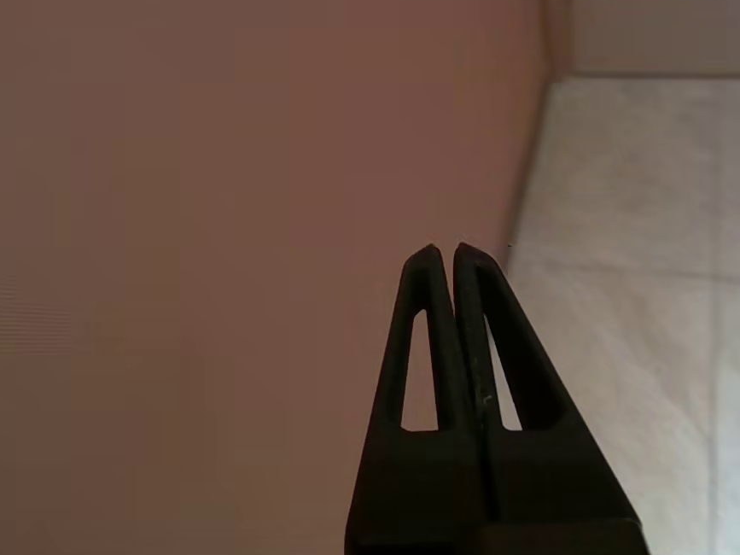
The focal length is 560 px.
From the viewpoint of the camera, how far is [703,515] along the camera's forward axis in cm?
61.2

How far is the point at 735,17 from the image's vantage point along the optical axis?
91.2 cm

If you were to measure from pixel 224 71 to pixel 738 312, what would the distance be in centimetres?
76.6

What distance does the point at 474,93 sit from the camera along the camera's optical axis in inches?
26.74

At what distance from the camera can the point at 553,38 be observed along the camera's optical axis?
1.050 m

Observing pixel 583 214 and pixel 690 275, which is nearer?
pixel 690 275

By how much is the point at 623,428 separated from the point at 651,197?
419mm

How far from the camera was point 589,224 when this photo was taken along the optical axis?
91.6 cm

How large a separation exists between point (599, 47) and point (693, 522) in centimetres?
85.1

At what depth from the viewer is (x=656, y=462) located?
662 millimetres

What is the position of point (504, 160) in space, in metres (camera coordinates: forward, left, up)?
(0.839, -0.204, 0.177)

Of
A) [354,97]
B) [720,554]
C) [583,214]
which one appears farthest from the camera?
[583,214]

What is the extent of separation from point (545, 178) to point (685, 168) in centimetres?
23.4

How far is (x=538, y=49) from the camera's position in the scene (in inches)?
39.45

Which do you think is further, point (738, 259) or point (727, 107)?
point (727, 107)

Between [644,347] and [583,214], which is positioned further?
[583,214]

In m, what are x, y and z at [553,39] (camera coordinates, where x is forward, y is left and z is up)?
(1.054, -0.350, 0.456)

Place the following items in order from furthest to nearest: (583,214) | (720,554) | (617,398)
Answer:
(583,214)
(617,398)
(720,554)

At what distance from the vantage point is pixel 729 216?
845 mm

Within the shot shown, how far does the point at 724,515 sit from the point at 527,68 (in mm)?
727

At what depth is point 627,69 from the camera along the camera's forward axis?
3.521 ft

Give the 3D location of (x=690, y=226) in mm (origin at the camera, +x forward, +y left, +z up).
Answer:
(856, -507, 81)

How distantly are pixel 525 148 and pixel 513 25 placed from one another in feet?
0.678
